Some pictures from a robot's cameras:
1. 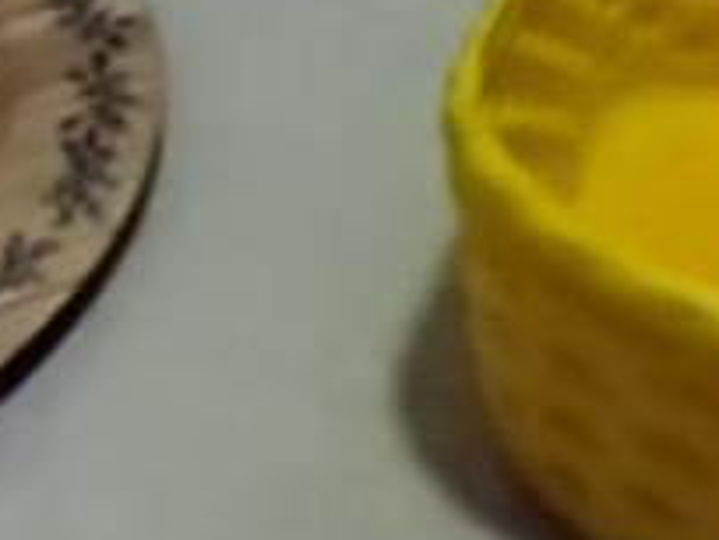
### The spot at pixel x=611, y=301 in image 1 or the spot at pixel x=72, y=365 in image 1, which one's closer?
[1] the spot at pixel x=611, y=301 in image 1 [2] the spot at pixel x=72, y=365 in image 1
1

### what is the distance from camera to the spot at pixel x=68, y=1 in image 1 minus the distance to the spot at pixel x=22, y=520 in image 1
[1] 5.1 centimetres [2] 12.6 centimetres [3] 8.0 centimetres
2

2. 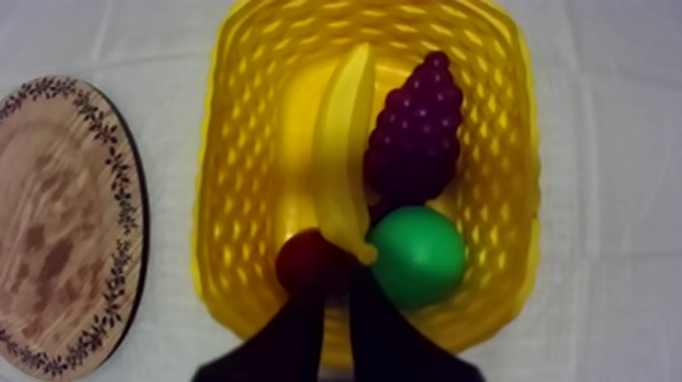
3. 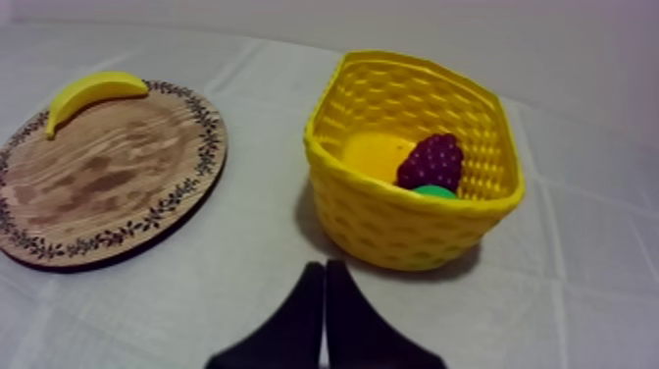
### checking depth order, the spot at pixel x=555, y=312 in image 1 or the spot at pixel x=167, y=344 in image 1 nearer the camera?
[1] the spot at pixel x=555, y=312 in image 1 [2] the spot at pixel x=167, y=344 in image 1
1

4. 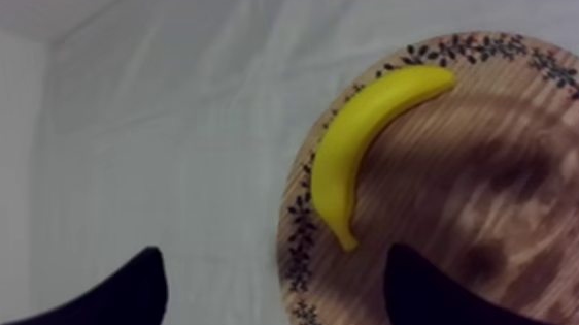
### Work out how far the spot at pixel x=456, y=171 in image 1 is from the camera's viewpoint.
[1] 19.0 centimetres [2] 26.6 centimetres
2

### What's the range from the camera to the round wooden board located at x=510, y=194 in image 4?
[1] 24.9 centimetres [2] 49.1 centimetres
1

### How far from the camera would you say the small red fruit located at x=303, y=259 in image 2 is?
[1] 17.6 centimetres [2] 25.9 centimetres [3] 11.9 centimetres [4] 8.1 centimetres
2

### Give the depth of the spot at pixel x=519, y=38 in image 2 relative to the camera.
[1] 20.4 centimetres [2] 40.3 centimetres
1

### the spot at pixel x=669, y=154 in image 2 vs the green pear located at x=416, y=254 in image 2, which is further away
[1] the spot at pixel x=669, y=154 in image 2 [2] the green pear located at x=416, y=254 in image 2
1

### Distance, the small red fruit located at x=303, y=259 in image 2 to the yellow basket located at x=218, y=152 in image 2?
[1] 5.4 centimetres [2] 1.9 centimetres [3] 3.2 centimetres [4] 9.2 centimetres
4

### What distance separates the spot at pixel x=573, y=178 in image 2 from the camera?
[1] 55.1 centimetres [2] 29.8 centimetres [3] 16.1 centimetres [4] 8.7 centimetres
2

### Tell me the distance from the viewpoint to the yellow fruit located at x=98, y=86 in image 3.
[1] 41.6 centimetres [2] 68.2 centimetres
1

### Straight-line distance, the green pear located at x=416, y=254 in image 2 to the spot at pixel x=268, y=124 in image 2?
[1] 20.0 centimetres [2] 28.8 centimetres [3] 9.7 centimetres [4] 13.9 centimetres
4

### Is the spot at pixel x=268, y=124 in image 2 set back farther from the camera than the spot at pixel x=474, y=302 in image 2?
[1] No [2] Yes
2

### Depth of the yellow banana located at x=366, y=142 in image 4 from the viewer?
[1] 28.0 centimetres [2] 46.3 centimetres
1

